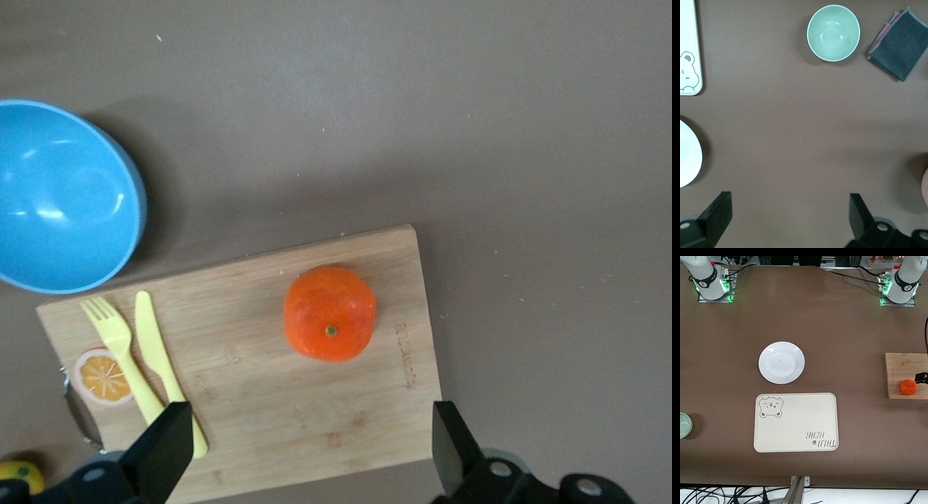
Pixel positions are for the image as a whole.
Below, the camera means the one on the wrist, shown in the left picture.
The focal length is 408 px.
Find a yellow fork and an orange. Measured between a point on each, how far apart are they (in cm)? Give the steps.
Yellow fork: at (121, 352), depth: about 34.9 cm
Orange: at (331, 314), depth: about 29.3 cm
Difference in the image plane: about 18.7 cm
Depth difference = 34.9 - 29.3 = 5.6 cm
Straight-line distance = sqrt(difference in the image plane^2 + depth difference^2) = sqrt(18.7^2 + 5.6^2) = 19.5 cm
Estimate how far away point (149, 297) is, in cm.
34.2
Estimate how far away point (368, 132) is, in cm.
32.4
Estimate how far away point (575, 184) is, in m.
0.342
